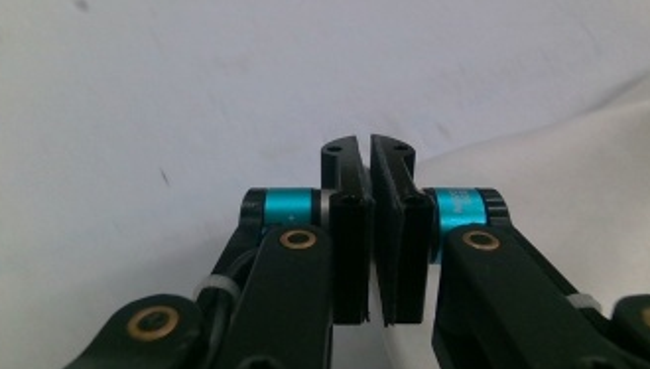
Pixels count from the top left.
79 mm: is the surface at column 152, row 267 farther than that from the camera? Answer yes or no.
yes
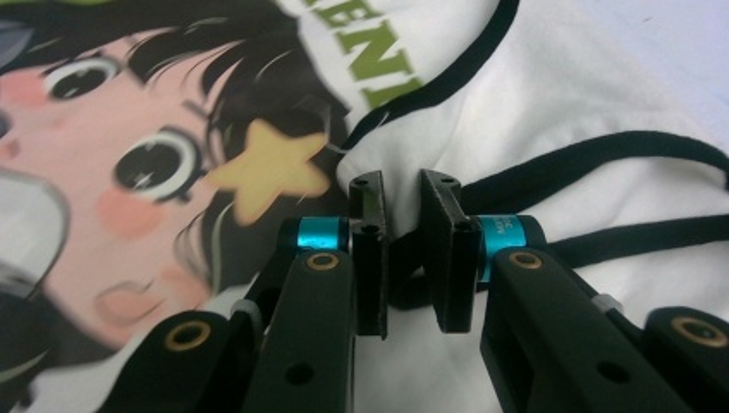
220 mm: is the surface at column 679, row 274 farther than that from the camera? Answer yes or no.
no
